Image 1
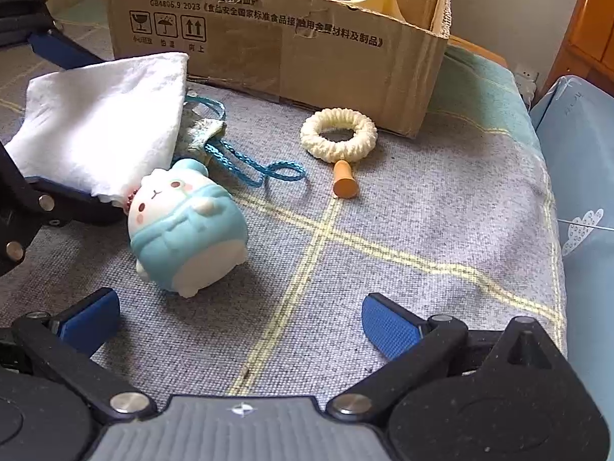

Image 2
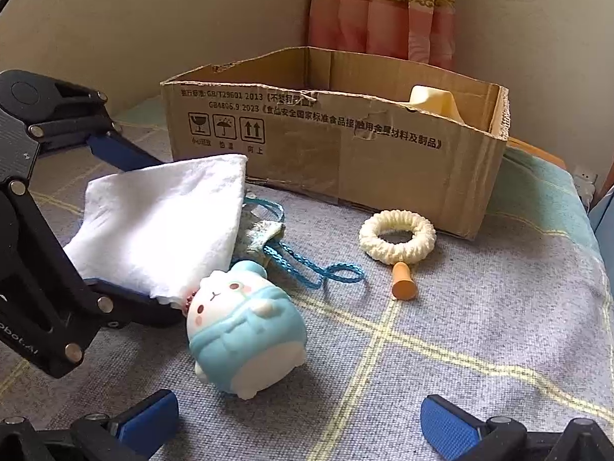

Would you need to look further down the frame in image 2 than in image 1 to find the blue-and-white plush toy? Yes
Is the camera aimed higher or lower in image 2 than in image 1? Higher
